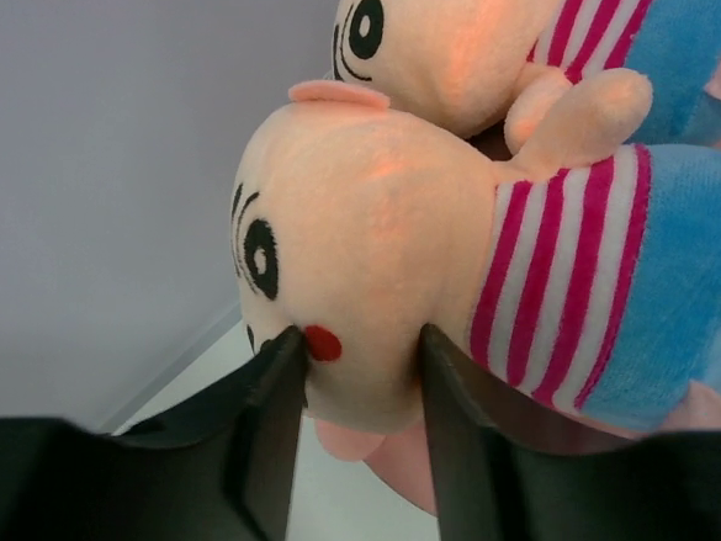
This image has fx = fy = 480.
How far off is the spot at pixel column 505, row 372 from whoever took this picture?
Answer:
14.1 cm
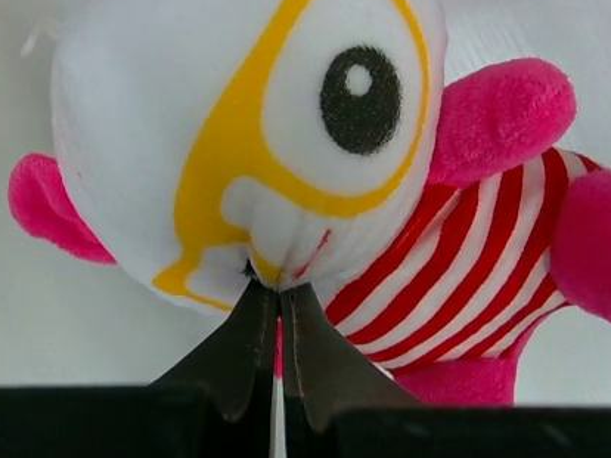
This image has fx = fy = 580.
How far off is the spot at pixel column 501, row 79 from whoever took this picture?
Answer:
13.3 cm
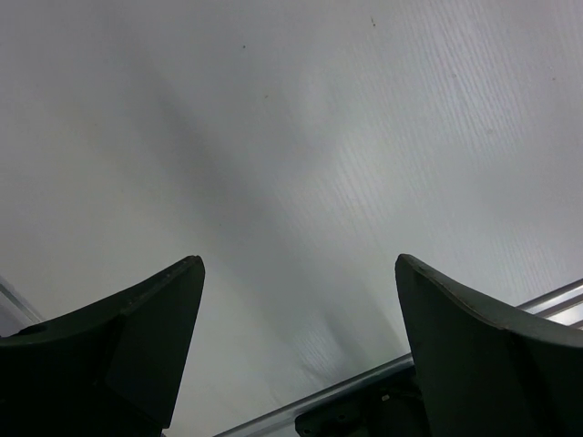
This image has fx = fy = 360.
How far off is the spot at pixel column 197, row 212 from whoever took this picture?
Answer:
27.3 cm
